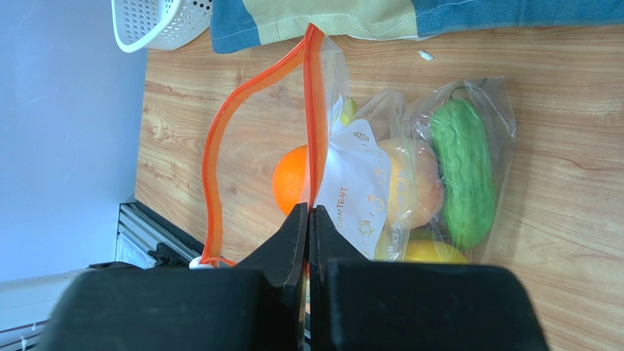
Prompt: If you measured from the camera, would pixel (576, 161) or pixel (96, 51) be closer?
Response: pixel (576, 161)

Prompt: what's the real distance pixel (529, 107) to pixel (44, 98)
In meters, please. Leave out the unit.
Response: 0.777

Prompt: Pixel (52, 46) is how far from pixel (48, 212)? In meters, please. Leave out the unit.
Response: 0.341

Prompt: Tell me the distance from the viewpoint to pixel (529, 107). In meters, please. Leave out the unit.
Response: 0.259

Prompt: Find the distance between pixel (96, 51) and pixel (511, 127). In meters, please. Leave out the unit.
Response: 0.735

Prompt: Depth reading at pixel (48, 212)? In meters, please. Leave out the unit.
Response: 0.665

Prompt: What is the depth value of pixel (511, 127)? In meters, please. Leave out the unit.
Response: 0.263

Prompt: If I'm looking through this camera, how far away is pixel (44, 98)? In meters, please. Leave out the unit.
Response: 0.600

